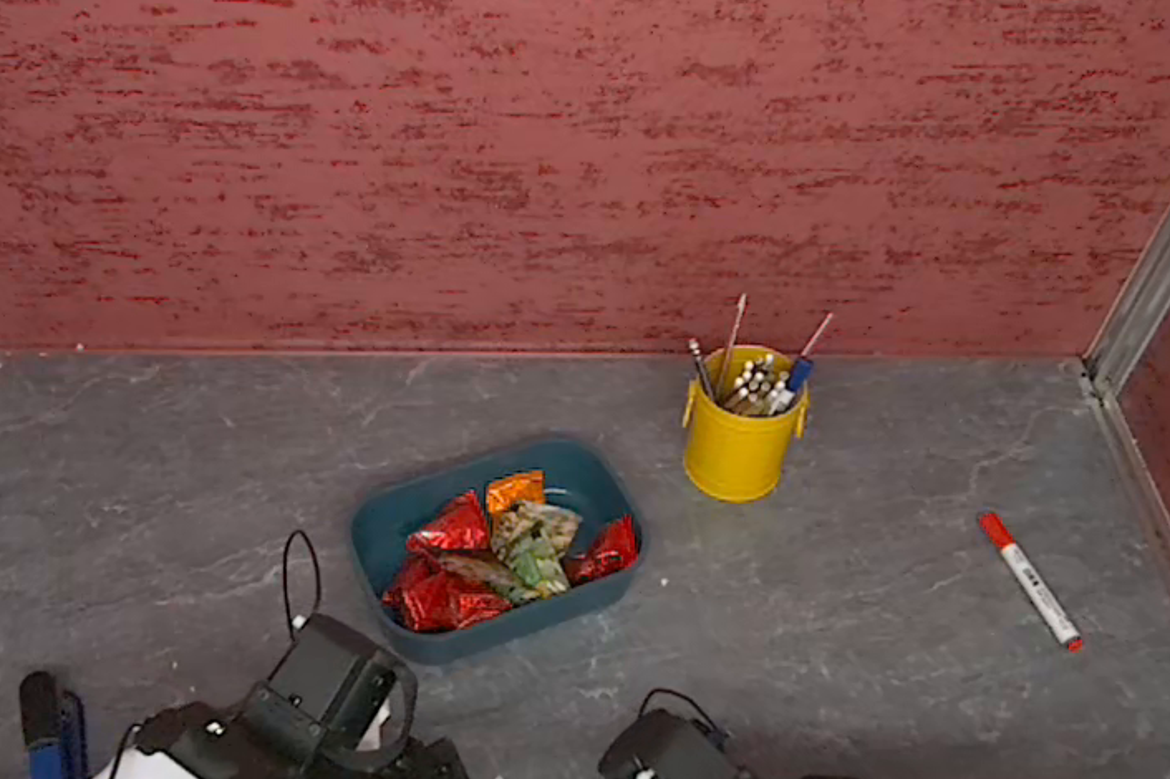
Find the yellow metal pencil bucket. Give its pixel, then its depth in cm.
(741, 411), 103.7 cm
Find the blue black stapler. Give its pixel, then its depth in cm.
(53, 718), 94.6 cm
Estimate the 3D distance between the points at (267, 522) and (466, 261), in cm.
31.9
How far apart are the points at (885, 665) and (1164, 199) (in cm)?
52.4
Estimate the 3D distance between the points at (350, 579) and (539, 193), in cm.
40.0
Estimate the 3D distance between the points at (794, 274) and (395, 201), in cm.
40.2
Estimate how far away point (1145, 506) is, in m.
1.182
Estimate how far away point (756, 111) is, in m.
1.045
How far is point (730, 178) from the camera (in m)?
1.101
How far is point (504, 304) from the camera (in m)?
1.220
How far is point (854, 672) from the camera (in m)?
1.012
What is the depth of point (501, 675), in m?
1.004
